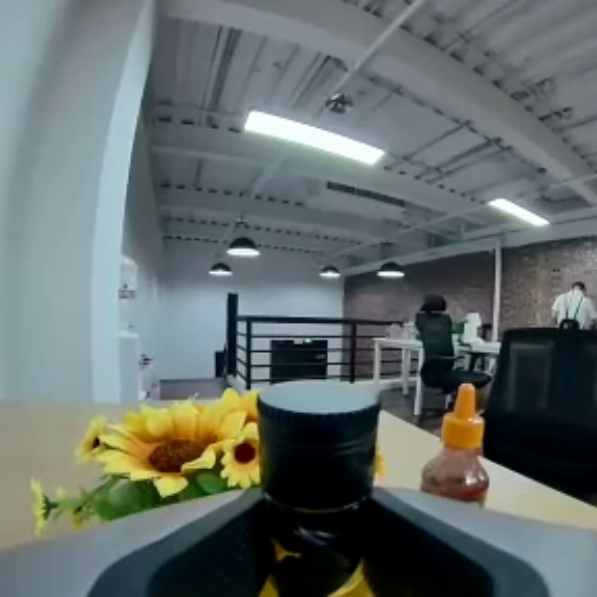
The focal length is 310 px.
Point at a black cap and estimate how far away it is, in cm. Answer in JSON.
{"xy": [320, 428], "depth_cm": 8.6}
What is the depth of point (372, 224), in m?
5.02
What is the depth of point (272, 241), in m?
4.89
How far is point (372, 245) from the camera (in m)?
5.28
